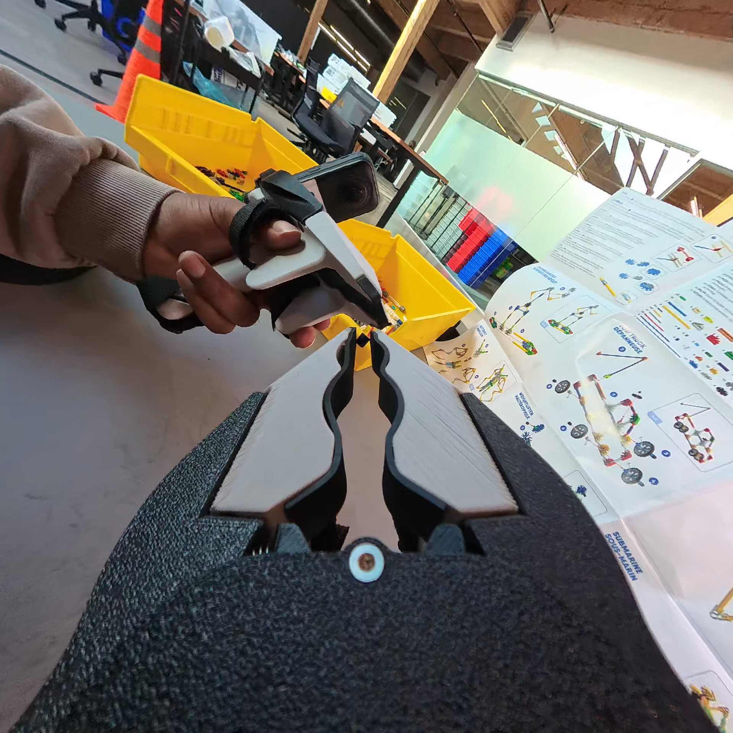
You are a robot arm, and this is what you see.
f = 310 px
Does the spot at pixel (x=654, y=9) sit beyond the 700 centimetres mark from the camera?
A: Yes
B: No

B

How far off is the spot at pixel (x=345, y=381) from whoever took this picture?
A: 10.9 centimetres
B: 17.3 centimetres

A

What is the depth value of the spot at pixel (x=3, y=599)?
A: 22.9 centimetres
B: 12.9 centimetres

B

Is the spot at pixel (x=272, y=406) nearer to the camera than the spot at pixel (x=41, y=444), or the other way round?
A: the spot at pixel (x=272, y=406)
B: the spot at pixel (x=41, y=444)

A

